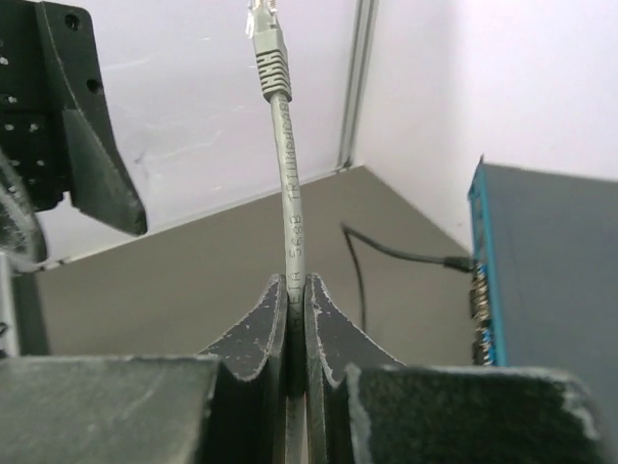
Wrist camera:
Does the spot at (282, 185) sit beyond the 29 centimetres mark from the camera? Return a boolean. false
So how far away from us is the spot at (185, 3) in this picture? A rough figure will do. Spell it out. sixty-one centimetres
Please report the distance between the lens and the spot at (278, 241). A rough figure will do. Spell it out. seventy-six centimetres
what is distance of the spot at (463, 25) to the camera
A rough figure will do. Spell it out. sixty-three centimetres
Checking: how far is the spot at (236, 319) from my camera right now? A rough figure will do. Spell it out. sixty-three centimetres
